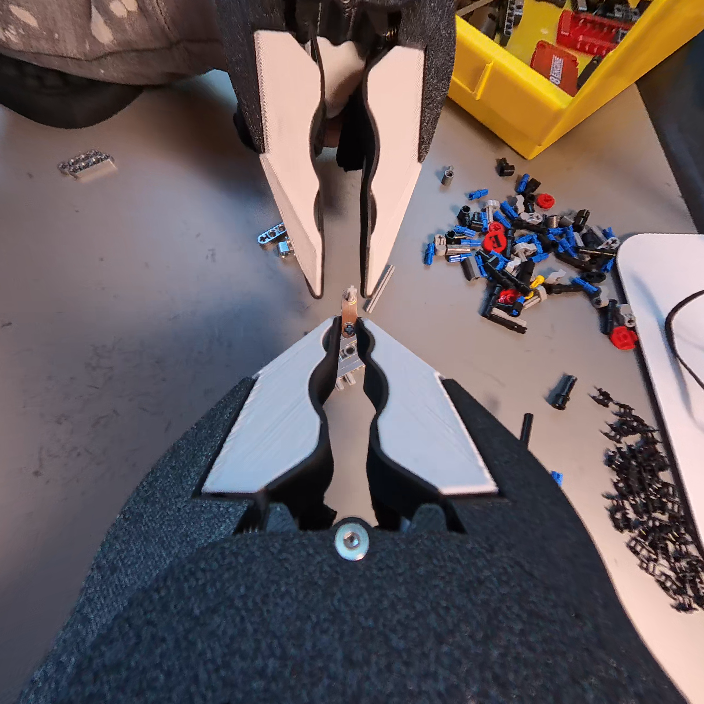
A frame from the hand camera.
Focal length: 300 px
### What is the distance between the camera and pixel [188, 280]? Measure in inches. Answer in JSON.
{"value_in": 8}

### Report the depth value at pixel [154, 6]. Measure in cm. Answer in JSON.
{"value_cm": 17}

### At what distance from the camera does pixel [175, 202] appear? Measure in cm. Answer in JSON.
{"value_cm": 22}

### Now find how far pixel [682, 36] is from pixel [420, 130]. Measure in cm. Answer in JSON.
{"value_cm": 32}

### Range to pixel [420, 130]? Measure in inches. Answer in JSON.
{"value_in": 5}

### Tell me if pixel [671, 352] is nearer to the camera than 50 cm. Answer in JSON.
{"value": true}

